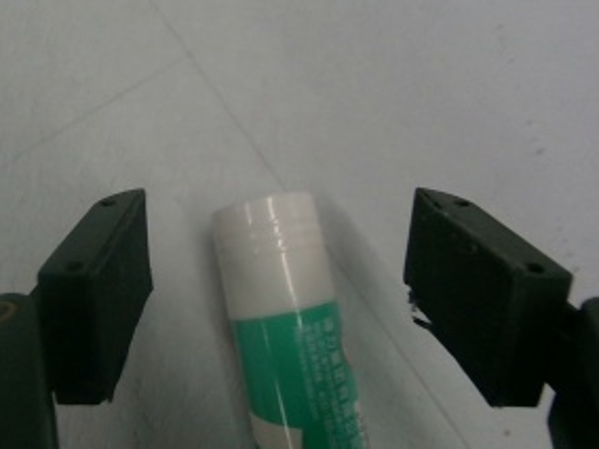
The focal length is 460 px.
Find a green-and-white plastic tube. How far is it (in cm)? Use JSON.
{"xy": [266, 232], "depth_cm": 10.2}
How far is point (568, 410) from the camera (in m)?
0.06
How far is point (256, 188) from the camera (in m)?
0.13
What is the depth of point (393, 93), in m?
0.14
